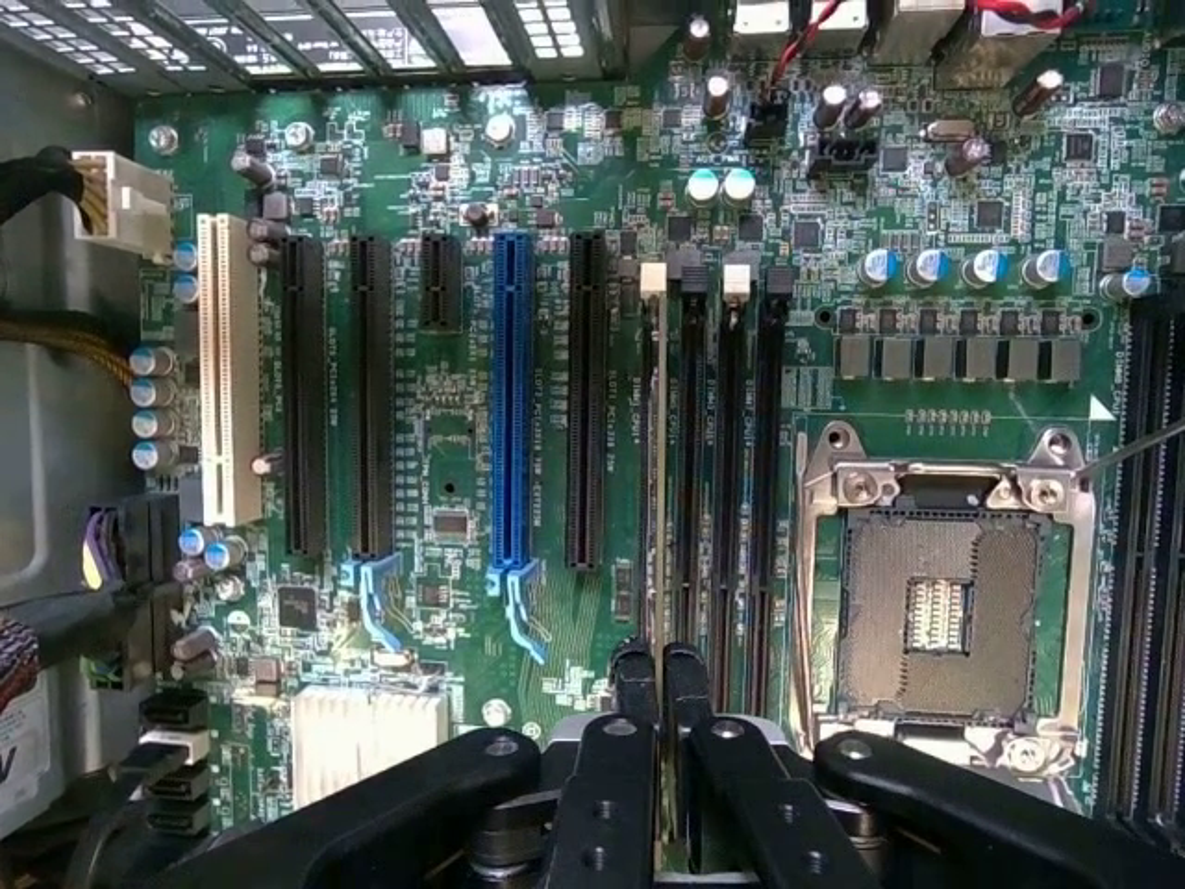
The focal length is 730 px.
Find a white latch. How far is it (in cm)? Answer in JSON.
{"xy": [652, 278], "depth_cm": 18.0}
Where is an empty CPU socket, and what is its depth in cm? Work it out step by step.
Pixel: (935, 601)
Opposite edges: (808, 588), (1090, 596)
Apparent span = √((1090 - 808)² + (596 - 588)²) = 282 px
Physical span ≈ 7.3 cm
Depth = focal length × physical span / apparent span = 730 × 7.3 / 282 = 18.9 cm
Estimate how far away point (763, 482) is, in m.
0.196
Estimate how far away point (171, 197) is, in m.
0.210
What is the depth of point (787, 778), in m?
0.092
